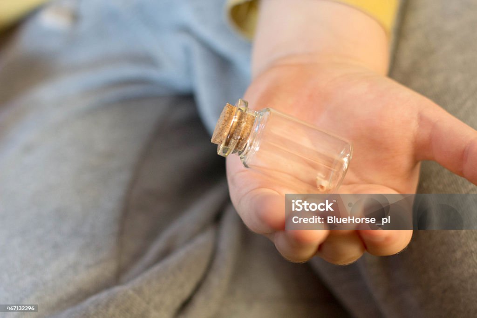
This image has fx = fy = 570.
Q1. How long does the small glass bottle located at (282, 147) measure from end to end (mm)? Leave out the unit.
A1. 42

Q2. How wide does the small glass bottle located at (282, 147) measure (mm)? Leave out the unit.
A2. 20

